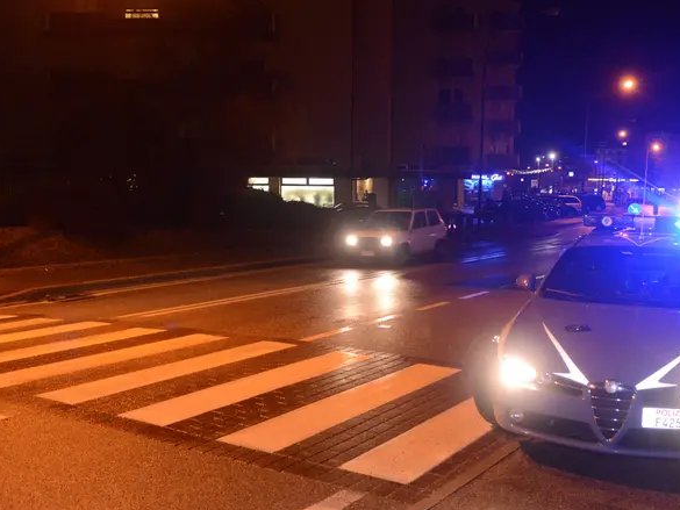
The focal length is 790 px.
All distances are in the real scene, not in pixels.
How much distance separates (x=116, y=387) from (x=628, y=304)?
16.4 ft

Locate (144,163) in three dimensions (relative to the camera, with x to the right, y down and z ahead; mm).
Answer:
(-6565, -3099, 27163)

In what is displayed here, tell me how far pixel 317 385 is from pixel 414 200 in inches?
1791

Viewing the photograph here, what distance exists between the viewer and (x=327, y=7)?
48509 millimetres

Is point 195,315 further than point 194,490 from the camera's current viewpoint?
Yes

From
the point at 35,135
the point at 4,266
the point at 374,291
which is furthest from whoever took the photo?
the point at 35,135

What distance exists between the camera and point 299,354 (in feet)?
31.9

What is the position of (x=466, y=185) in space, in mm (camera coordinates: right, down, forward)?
(11869, -6536, 73447)

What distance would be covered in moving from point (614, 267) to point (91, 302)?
10.6 m

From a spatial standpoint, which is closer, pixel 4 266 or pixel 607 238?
pixel 607 238

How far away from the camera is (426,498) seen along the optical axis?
5.12m

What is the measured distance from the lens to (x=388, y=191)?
51.1 m

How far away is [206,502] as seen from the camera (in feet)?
16.7

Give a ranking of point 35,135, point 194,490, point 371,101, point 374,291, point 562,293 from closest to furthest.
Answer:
point 194,490, point 562,293, point 374,291, point 35,135, point 371,101

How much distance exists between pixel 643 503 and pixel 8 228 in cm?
2000

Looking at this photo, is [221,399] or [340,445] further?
[221,399]

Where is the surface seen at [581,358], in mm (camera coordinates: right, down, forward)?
(1732, 742, 5566)

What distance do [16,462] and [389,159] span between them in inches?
1811

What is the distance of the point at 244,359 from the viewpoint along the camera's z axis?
9.42m

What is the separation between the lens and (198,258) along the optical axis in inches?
887

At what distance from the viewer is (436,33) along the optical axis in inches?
2137

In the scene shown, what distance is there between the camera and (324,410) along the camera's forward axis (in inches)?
283

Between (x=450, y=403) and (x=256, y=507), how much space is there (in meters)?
2.91
